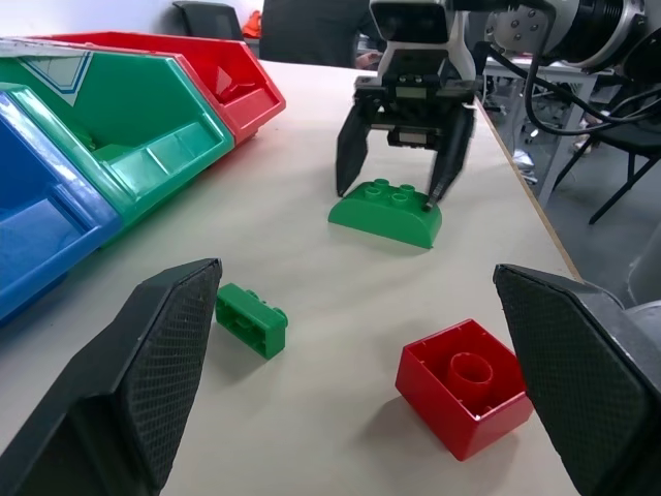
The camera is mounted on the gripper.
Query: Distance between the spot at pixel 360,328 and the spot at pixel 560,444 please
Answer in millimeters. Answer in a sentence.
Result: The real-world distance between the spot at pixel 360,328 and the spot at pixel 560,444 is approximately 102 millimeters.
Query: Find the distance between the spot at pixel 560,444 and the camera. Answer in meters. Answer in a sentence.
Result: From the lens, the spot at pixel 560,444 is about 0.074 meters away.
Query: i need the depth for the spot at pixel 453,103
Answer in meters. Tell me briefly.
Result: The spot at pixel 453,103 sits 0.250 meters from the camera.
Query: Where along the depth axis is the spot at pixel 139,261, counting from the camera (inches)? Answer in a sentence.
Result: The estimated depth of the spot at pixel 139,261 from the camera is 7.9 inches.
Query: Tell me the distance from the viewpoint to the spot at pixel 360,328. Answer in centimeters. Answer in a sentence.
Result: The spot at pixel 360,328 is at a depth of 17.1 centimeters.
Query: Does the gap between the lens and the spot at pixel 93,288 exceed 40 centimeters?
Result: no
